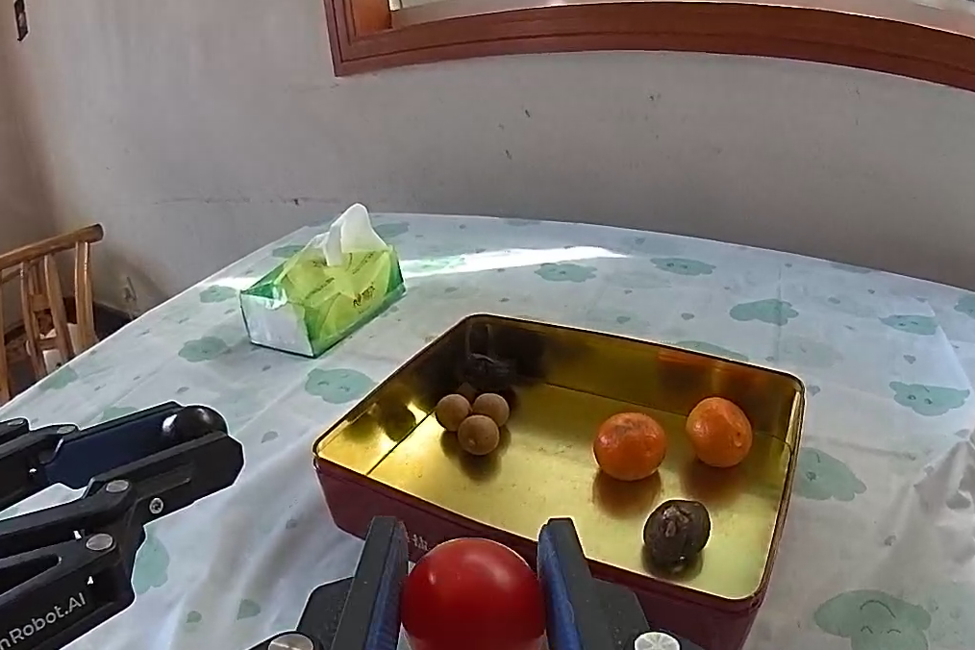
[request] Which object has less sideways clearance from the picture's left border, the dark fruit at [675, 536] or the green tissue pack?
[reply] the green tissue pack
[request] Should the camera pan right to bring the green tissue pack to the centre of the shot?
[reply] no
[request] Of the dark fruit at [675, 536] and the red tomato at [472, 605], how many sit further right in the photo than the red tomato at [472, 605]: one or none?
[reply] one
[request] If the camera moved only as far as the red tomato at [472, 605] is away, would it still fall short of the dark fruit at [675, 536]?
[reply] yes
